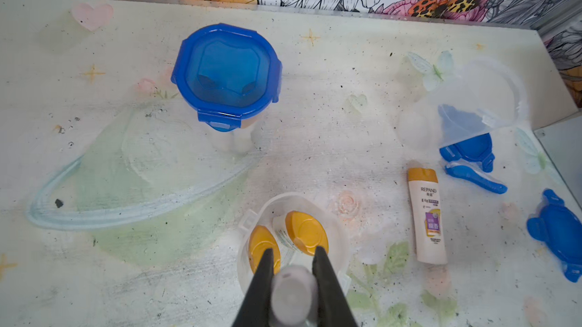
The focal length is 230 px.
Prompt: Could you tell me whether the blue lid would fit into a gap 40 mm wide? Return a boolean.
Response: false

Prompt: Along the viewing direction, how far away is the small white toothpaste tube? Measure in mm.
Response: 66 mm

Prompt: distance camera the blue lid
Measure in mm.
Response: 191 mm

